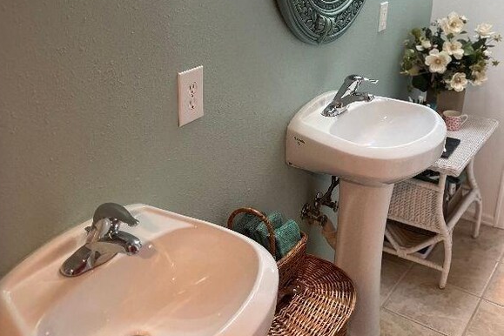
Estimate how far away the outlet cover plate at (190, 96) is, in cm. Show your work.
Opposite edges: (189, 69), (190, 123)
Physical size ≈ 12.5 cm
Size in the image = √((190 − 189)² + (123 − 69)²) = 54 px
Focal length ≈ 550 px
Distance = focal length × physical size / size in the image = 550 × 12.5 / 54 = 127.3 cm
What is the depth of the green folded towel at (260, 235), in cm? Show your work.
Opposite edges: (238, 215), (290, 251)
Physical size ≈ 17.0 cm
Size in the image = √((290 − 238)² + (251 − 215)²) = 63 px
Distance = focal length × physical size / size in the image = 550 × 17.0 / 63 = 148.4 cm
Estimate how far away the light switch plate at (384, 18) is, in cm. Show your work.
Opposite edges: (384, 1), (381, 32)
Physical size ≈ 11.8 cm
Size in the image = √((384 − 381)² + (32 − 1)²) = 31 px
Distance = focal length × physical size / size in the image = 550 × 11.8 / 31 = 209.4 cm
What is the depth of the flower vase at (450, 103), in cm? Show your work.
Opposite edges: (436, 102), (464, 102)
Physical size ≈ 12.0 cm
Size in the image = 464 − 436 = 28 px
Distance = focal length × physical size / size in the image = 550 × 12.0 / 28 = 235.7 cm
